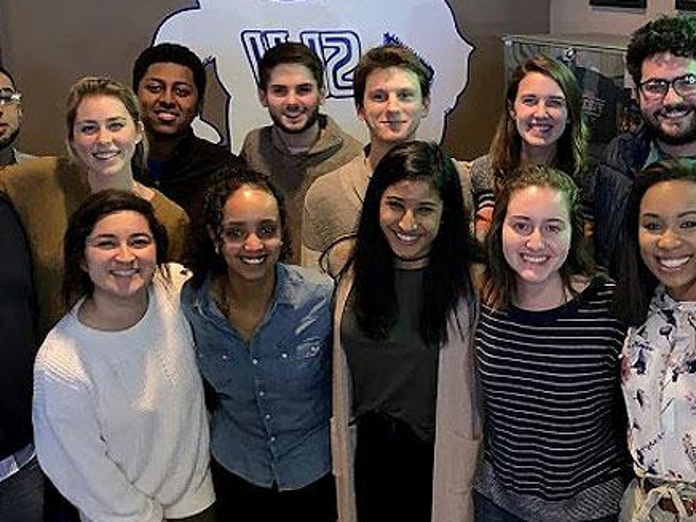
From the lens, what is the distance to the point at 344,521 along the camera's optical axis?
2139mm

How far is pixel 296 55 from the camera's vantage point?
272cm

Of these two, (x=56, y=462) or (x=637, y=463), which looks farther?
(x=56, y=462)

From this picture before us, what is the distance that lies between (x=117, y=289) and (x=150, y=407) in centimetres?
26

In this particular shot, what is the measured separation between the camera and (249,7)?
3436 millimetres

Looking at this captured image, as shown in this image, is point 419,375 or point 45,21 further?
point 45,21

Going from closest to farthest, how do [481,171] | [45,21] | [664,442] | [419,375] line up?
1. [664,442]
2. [419,375]
3. [481,171]
4. [45,21]

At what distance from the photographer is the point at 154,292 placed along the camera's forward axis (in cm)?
214

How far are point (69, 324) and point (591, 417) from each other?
109 centimetres

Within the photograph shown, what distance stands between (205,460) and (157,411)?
0.18m

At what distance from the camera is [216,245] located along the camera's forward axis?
2069 mm

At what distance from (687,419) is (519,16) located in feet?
7.84

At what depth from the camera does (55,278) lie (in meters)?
2.35

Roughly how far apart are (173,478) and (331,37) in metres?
1.89

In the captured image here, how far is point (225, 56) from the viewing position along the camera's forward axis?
3.47m

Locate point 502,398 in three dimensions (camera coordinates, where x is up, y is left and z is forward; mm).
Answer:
(-271, -305, 1879)

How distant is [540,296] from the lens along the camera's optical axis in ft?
6.03

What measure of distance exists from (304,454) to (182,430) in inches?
10.2

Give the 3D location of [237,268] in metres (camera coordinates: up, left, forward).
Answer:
(-0.01, 0.22, 2.06)

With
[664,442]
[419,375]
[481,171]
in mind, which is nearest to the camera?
[664,442]

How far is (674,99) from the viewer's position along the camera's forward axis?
6.87 ft

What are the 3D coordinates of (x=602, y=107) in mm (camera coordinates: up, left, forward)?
(494, -818, 2986)
